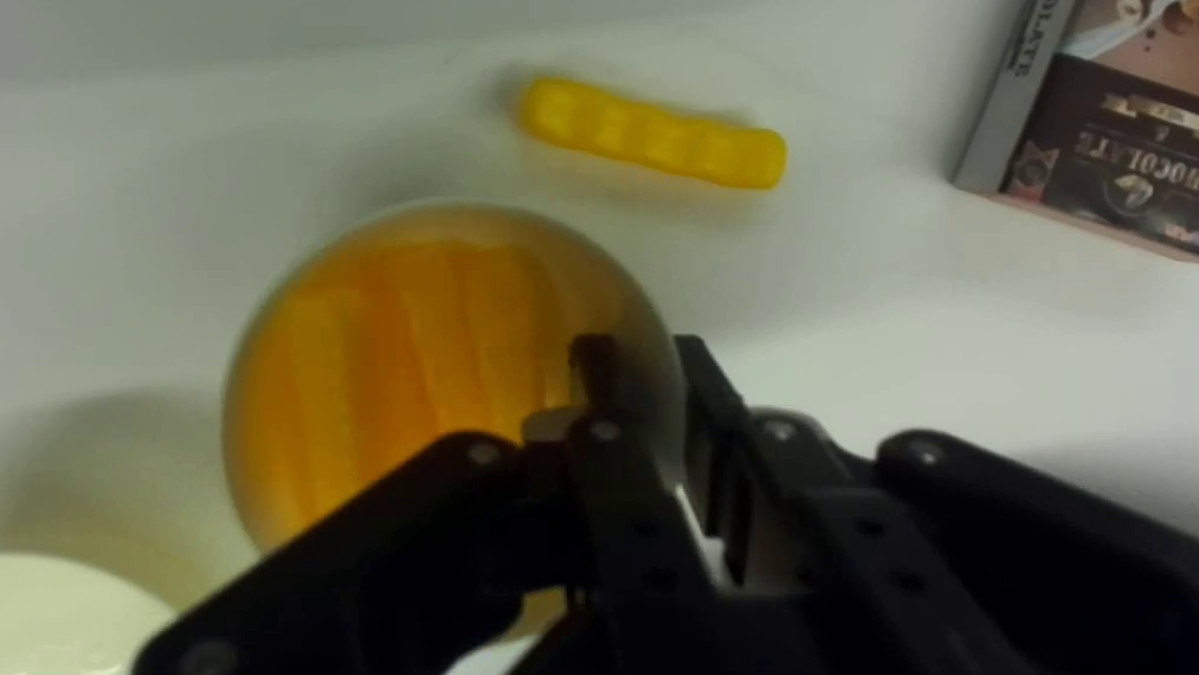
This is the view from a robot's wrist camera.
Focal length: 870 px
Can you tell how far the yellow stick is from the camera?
0.167 m.
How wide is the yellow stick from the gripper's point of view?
0.012 m.
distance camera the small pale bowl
0.168 m.
